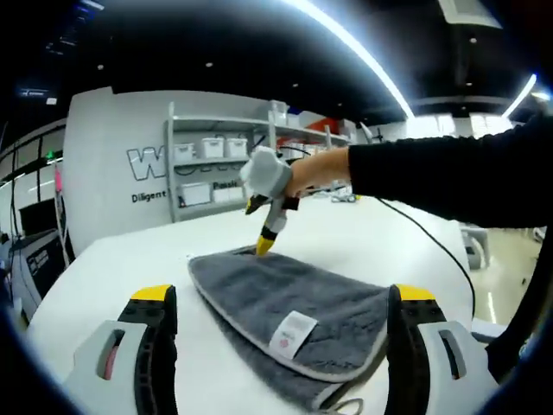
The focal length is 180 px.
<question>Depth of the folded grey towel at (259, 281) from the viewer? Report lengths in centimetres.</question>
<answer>27</answer>
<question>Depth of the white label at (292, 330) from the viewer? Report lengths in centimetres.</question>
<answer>15</answer>
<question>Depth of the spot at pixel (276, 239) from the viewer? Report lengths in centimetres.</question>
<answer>55</answer>
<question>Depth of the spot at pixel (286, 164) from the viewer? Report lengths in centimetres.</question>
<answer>30</answer>
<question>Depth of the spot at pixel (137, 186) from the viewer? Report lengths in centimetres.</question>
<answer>196</answer>
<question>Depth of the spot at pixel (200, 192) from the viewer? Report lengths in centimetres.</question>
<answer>226</answer>
